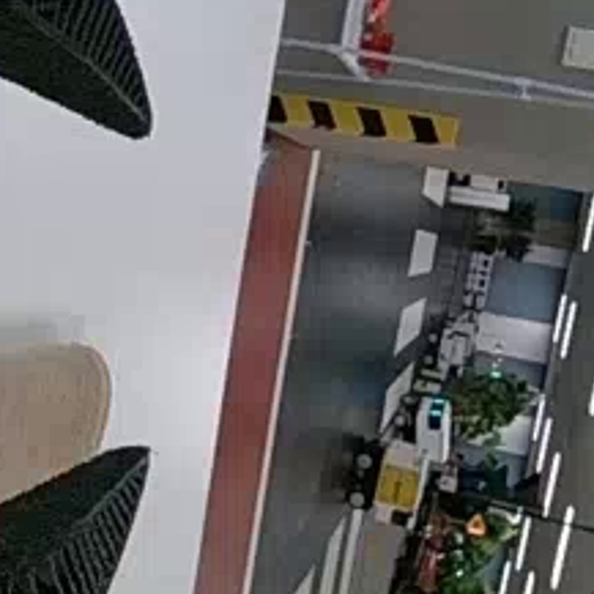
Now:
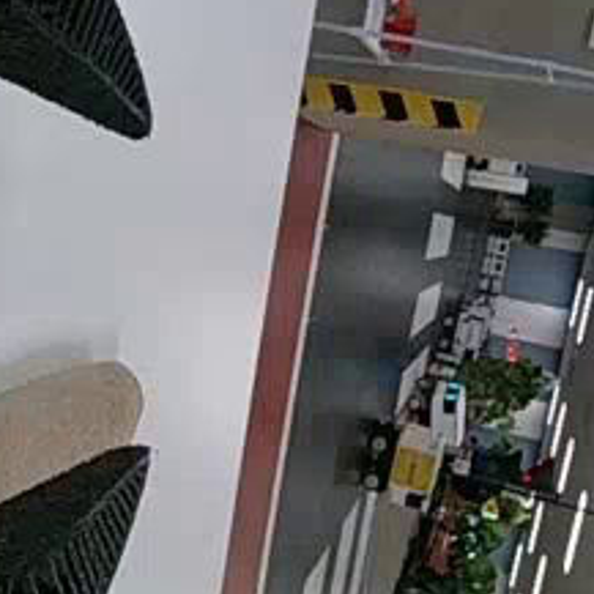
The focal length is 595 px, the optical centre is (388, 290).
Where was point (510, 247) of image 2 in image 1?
[493, 263]
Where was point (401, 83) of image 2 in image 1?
[378, 99]
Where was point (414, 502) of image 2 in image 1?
[400, 519]
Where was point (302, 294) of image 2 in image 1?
[284, 310]
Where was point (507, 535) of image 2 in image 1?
[494, 552]
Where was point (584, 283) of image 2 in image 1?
[567, 298]
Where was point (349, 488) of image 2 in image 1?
[334, 507]
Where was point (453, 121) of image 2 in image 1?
[431, 137]
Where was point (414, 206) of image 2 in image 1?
[397, 223]
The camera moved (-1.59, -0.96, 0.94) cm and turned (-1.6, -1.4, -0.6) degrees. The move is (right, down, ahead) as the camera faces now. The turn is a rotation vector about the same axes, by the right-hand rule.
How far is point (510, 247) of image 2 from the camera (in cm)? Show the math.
Match in image 1: (493, 263)
Lens distortion: small
Without the rotation = (493, 263) rotated by (1.6, 1.4, 0.6) degrees = (509, 247)
Disparity in x = 509 - 510 = -1 px, too small to triangulate
Depth ≈ 1361.7 cm
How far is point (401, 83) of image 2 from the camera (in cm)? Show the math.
Match in image 1: (378, 99)
Lens distortion: small
Without the rotation = (378, 99) rotated by (1.6, 1.4, 0.6) degrees = (395, 80)
Disparity in x = 395 - 401 = -6 px, too small to triangulate
Depth ≈ 204.3 cm
